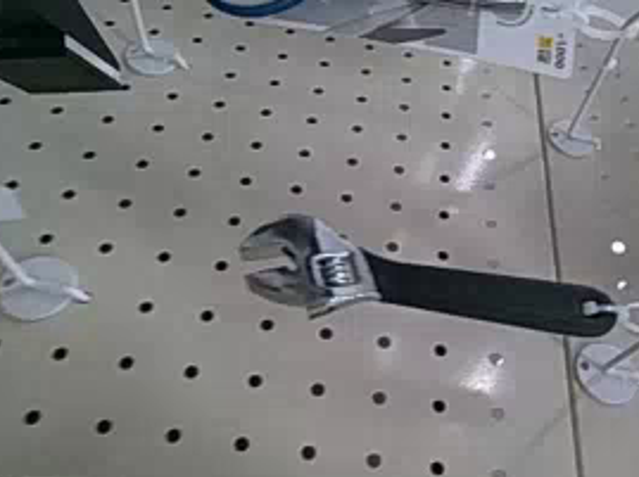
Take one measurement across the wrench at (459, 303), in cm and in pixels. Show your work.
Actual span: about 14.1 cm
Edges: (240, 249), (588, 336)
Span in pixels = sqrt((588 - 240)^2 + (336 - 249)^2) = 359 px
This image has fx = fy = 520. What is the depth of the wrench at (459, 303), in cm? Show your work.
Distance = focal length * actual span / span in pixels = 520 * 14.1 / 359 = 20.4 cm
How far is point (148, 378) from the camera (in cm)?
22.8
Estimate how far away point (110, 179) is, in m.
0.277
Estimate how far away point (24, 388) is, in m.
0.217
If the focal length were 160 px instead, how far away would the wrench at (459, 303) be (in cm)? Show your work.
Distance = focal length * actual span / span in pixels = 160 * 14.1 / 359 = 6.3 cm
